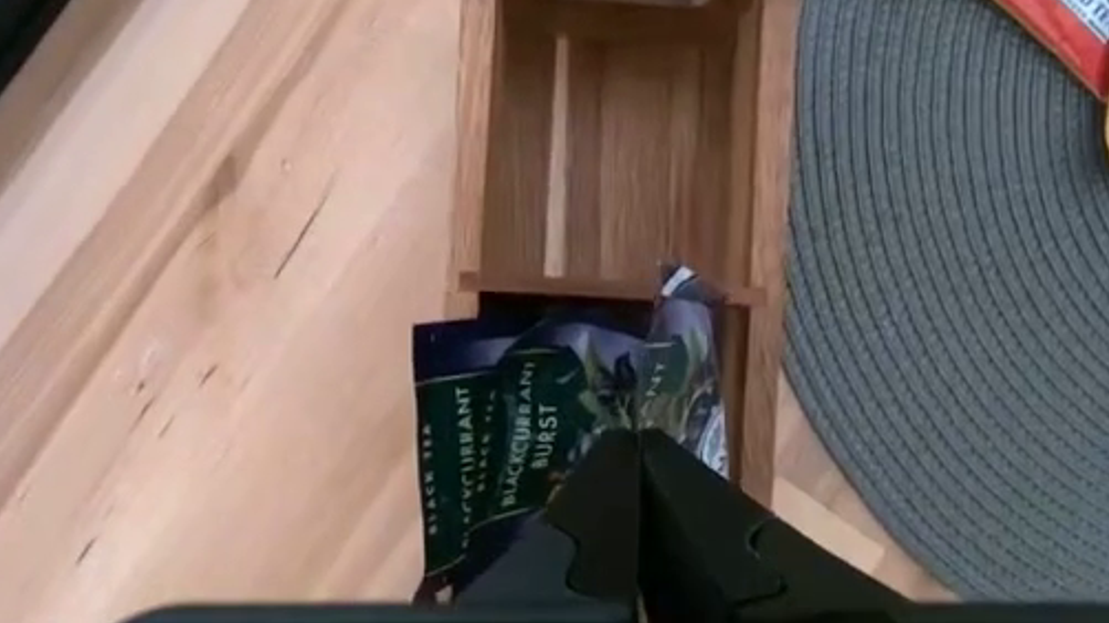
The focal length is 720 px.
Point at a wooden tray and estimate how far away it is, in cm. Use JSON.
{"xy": [626, 74], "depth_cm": 20.4}
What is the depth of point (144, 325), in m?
0.206
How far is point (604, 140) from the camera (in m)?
0.206
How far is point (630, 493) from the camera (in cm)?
8.2
